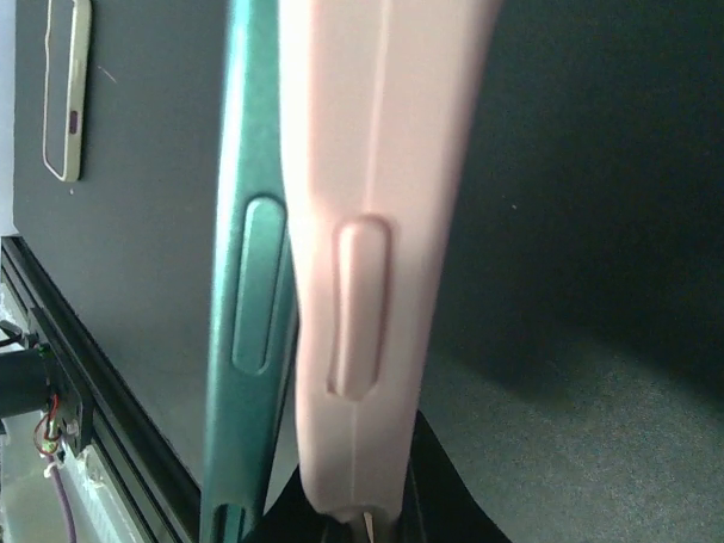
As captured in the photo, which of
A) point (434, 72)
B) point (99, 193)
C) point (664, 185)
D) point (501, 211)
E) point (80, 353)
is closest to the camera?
point (434, 72)

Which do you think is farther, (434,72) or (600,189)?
(600,189)

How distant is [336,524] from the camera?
5.9 cm

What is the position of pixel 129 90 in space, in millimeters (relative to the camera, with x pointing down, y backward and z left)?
(-126, -322, 162)

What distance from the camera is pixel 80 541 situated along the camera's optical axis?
0.46m

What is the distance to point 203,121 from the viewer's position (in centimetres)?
25.4

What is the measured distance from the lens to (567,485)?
12.9cm

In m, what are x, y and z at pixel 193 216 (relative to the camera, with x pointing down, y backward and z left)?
(-0.031, -0.267, 0.096)

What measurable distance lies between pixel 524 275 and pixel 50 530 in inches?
26.21

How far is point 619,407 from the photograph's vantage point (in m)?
0.12

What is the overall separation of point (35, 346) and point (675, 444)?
576 mm

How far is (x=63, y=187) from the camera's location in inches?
17.45

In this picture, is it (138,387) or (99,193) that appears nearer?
(138,387)

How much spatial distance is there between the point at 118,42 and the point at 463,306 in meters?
0.33

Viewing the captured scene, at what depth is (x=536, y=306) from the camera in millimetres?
132

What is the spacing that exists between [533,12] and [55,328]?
0.51 metres

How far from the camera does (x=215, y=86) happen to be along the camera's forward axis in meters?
0.24

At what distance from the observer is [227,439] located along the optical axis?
0.199ft

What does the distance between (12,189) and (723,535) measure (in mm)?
819

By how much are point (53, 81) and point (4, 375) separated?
0.27 meters

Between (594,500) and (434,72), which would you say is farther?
(594,500)

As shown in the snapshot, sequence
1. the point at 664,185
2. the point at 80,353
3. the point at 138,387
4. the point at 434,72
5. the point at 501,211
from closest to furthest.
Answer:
1. the point at 434,72
2. the point at 664,185
3. the point at 501,211
4. the point at 138,387
5. the point at 80,353

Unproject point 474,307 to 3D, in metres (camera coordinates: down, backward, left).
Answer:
(0.011, -0.146, -0.035)
